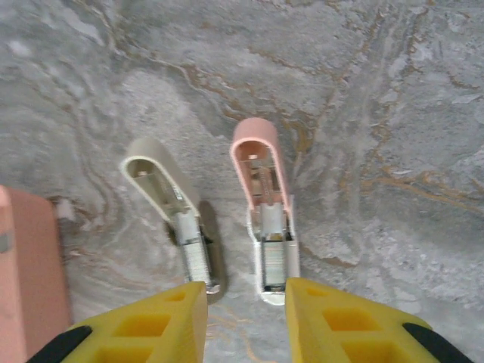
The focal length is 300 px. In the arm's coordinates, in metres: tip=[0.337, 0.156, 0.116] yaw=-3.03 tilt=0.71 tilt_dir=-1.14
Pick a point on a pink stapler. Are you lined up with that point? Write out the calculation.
Pink stapler: at (266, 189)
Where the gripper would land if lowered straight down: (284, 273)
Offset right in the picture ~ -0.006 m
Offset up in the picture ~ 0.047 m
Picture right, in the arm's axes = (cos(yaw), sin(yaw)) = (cos(-3.03), sin(-3.03)) = (-0.994, -0.111)
Picture up, in the arm's axes = (-sin(yaw), cos(yaw)) = (0.111, -0.994)
Move = offset right * picture right + offset up * picture up = -0.006 * (-0.994, -0.111) + 0.047 * (0.111, -0.994) = (0.011, -0.046) m
New position = tip + move = (0.337, 0.156) + (0.011, -0.046) = (0.348, 0.110) m
Distance to move = sqrt(0.011**2 + (-0.046)**2) = 0.047 m
Lined up (within 0.02 m)? 0.047 >= 0.02, so no
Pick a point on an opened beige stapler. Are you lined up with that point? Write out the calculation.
Opened beige stapler: at (162, 185)
Where the gripper would land if lowered straight down: (284, 273)
Offset right in the picture ~ -0.067 m
Offset up in the picture ~ 0.052 m
Picture right, in the arm's axes = (cos(yaw), sin(yaw)) = (cos(-3.03), sin(-3.03)) = (-0.994, -0.111)
Picture up, in the arm's axes = (-sin(yaw), cos(yaw)) = (0.111, -0.994)
Move = offset right * picture right + offset up * picture up = -0.067 * (-0.994, -0.111) + 0.052 * (0.111, -0.994) = (0.072, -0.044) m
New position = tip + move = (0.337, 0.156) + (0.072, -0.044) = (0.409, 0.112) m
Distance to move = sqrt(0.072**2 + (-0.044)**2) = 0.084 m
Lined up (within 0.02 m)? 0.084 >= 0.02, so no
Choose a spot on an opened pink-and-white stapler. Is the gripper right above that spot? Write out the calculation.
Opened pink-and-white stapler: at (261, 174)
Where the gripper would land if lowered straight down: (284, 273)
Offset right in the picture ~ -0.007 m
Offset up in the picture ~ 0.054 m
Picture right, in the arm's axes = (cos(yaw), sin(yaw)) = (cos(-3.03), sin(-3.03)) = (-0.994, -0.111)
Picture up, in the arm's axes = (-sin(yaw), cos(yaw)) = (0.111, -0.994)
Move = offset right * picture right + offset up * picture up = -0.007 * (-0.994, -0.111) + 0.054 * (0.111, -0.994) = (0.013, -0.053) m
New position = tip + move = (0.337, 0.156) + (0.013, -0.053) = (0.350, 0.103) m
Distance to move = sqrt(0.013**2 + (-0.053)**2) = 0.055 m
Lined up (within 0.02 m)? 0.055 >= 0.02, so no
